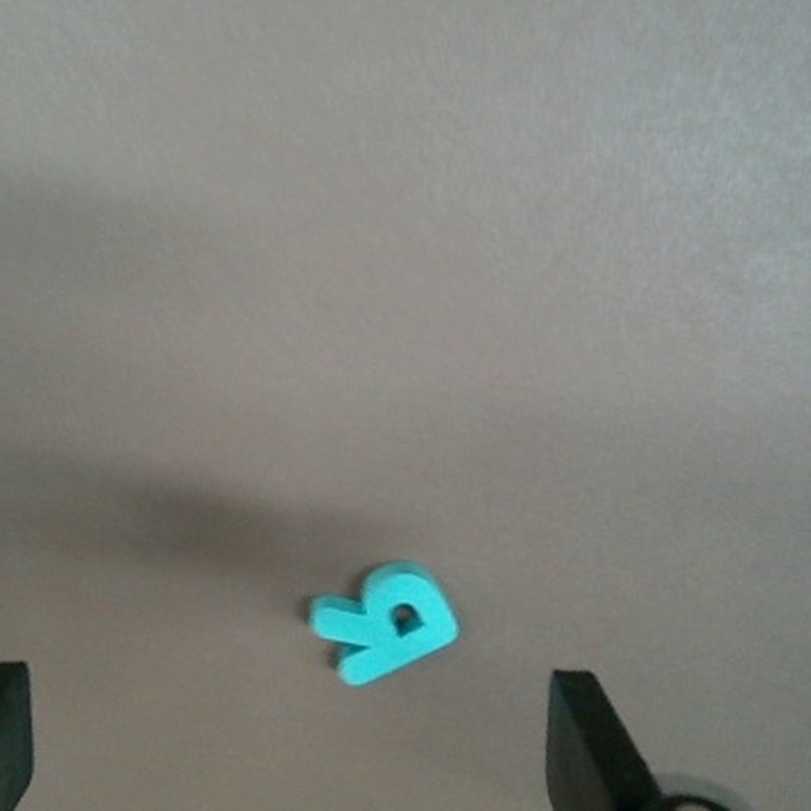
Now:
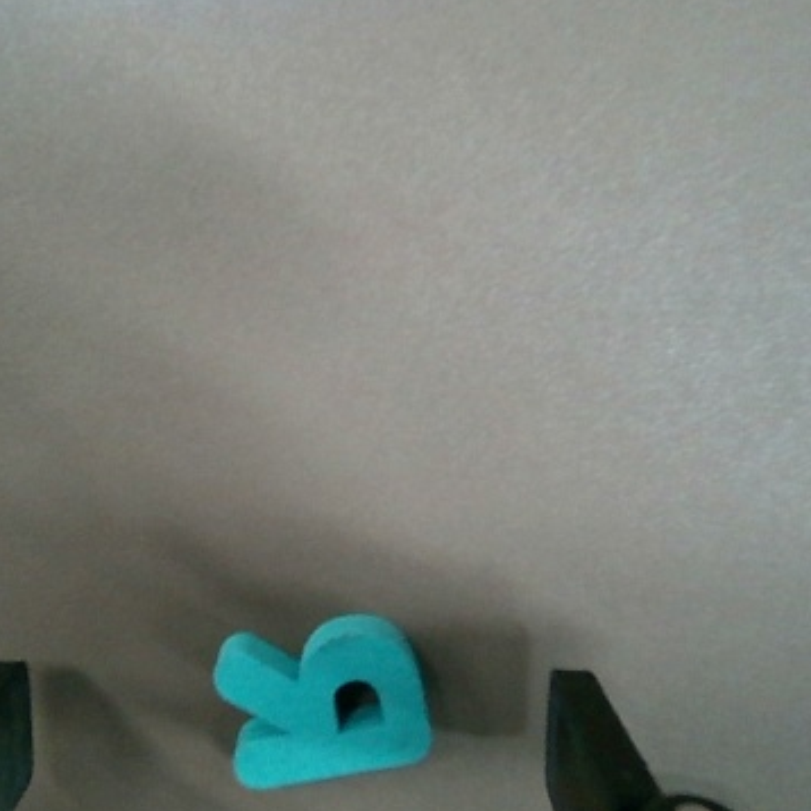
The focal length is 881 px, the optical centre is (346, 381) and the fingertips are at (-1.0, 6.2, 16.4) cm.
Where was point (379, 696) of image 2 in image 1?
[417, 610]
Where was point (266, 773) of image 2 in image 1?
[360, 674]
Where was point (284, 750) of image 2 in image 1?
[369, 658]
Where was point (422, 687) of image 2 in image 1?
[445, 599]
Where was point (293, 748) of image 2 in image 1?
[374, 655]
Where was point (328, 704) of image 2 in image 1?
[388, 623]
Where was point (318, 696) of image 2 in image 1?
[381, 620]
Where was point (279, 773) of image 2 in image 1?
[369, 672]
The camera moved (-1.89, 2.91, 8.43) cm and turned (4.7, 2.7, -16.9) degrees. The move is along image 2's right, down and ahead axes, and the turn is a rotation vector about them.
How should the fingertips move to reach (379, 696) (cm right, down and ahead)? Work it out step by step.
In image 1: (417, 610)
Lens distortion: small
With the camera's turn undone = (417, 610) rotated by (-4.7, -2.7, 16.9) degrees = (295, 693)
Shift in x = 295 − 379 = -84 px
Pixels from centre = 295 − 346 = -51 px
Depth = (focal length × move right − pixels from centre × move ahead) ÷ shift = (881 × (-1.89) − (-51) × 8.43) ÷ (-84) = (-1665.09 − (-429.93)) ÷ (-84) = -1235.16 ÷ (-84) = 14.7 cm
Right of the camera = (x − centre x) × depth ÷ focal length = (379 − 346) × 14.7 ÷ 881 = 0.6 cm
Down from the camera = (y − centre y) × depth ÷ focal length = (696 − 381) × 14.7 ÷ 881 = 5.3 cm
Offset = (right, down, depth) − fingertips = (0.6, 5.3, 14.7) − (-1.0, 6.2, 16.4) = (1.6, -0.9, -1.7) cm
Between the fingers? maybe
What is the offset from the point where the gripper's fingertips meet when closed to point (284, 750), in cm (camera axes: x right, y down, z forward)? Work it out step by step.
In image 1: (369, 658)
Lens distortion: small
With the camera's turn undone = (369, 658) rotated by (-4.7, -2.7, 16.9) degrees = (233, 728)
Shift in x = 233 − 284 = -51 px
Pixels from centre = 233 − 346 = -113 px
Depth = (focal length × move right − pixels from centre × move ahead) ÷ shift = (881 × (-1.89) − (-113) × 8.43) ÷ (-51) = (-1665.09 − (-952.59)) ÷ (-51) = -712.5 ÷ (-51) = 14.0 cm
Right of the camera = (x − centre x) × depth ÷ focal length = (284 − 346) × 14.0 ÷ 881 = -1.0 cm
Down from the camera = (y − centre y) × depth ÷ focal length = (750 − 381) × 14.0 ÷ 881 = 5.9 cm
Offset = (right, down, depth) − fingertips = (-1.0, 5.9, 14.0) − (-1.0, 6.2, 16.4) = (0.0, -0.3, -2.4) cm
Between the fingers? yes
